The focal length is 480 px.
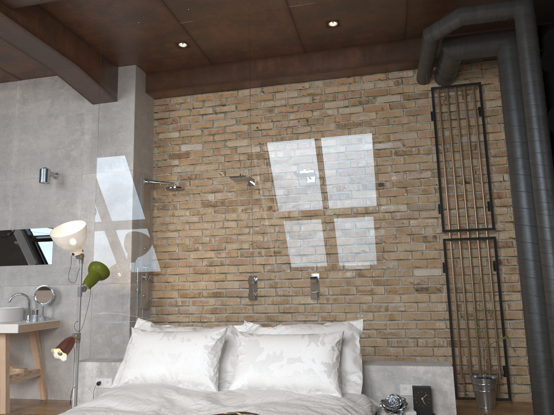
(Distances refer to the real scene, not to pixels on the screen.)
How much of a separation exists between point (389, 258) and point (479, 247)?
1265 millimetres

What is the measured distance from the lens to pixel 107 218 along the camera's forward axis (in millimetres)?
4120

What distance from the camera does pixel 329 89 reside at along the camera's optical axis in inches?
151

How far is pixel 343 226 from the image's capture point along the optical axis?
3661 mm

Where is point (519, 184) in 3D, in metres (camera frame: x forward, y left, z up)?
(3.78, -1.91, 0.18)

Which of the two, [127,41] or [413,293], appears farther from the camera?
[127,41]

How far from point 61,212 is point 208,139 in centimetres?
200

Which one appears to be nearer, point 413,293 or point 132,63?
point 413,293

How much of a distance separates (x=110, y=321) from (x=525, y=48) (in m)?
3.83

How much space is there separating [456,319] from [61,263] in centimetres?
386

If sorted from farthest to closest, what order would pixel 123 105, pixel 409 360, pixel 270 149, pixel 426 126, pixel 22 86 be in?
pixel 22 86 → pixel 123 105 → pixel 270 149 → pixel 426 126 → pixel 409 360

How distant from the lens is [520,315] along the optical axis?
4249 millimetres

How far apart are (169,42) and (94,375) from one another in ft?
9.33

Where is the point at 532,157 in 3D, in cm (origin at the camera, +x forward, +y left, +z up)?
(336, -178, 35)

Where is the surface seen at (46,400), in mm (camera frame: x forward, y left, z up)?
(4631, 2222, -1867)

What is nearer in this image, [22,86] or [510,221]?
[510,221]

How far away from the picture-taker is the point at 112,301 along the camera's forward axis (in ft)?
13.1

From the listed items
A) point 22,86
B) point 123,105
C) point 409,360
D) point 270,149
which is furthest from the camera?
point 22,86

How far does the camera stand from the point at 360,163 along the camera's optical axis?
12.2ft

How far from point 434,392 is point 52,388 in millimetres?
3609

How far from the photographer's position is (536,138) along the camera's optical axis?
131 inches

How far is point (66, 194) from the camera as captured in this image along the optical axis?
4977 millimetres

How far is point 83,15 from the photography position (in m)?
4.10
